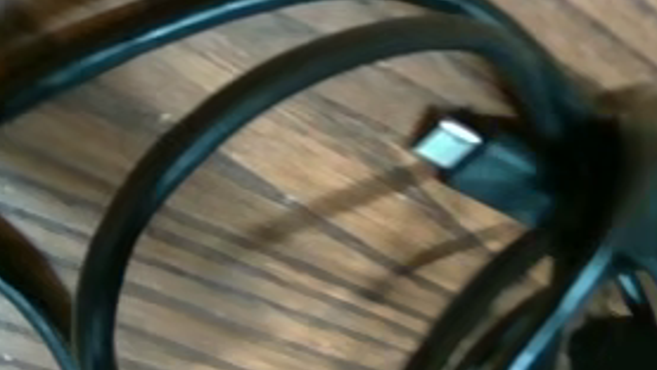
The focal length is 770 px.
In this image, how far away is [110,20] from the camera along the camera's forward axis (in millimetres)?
88

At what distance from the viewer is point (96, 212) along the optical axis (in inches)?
3.95

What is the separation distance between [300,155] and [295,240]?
0.050 feet

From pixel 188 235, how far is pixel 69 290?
18mm

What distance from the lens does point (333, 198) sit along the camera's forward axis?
11.7cm

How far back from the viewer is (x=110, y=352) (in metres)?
0.106

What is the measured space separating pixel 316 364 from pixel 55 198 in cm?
6.0

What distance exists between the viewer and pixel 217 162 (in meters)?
0.104

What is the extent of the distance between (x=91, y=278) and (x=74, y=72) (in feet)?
0.093

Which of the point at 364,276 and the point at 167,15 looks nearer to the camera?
the point at 167,15

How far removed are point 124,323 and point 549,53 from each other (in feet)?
0.246

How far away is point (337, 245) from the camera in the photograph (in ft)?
0.401

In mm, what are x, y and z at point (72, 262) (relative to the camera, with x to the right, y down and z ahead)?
(-35, 10, 103)

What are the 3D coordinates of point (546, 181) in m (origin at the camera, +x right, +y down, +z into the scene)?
(0.034, 0.000, 0.122)

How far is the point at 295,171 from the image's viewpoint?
0.363 ft

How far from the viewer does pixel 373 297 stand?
0.436 ft

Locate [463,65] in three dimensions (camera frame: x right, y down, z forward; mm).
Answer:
(19, -17, 113)

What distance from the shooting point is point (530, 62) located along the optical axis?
0.366 feet

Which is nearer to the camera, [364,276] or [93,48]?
[93,48]

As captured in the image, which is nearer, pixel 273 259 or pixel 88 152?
pixel 88 152
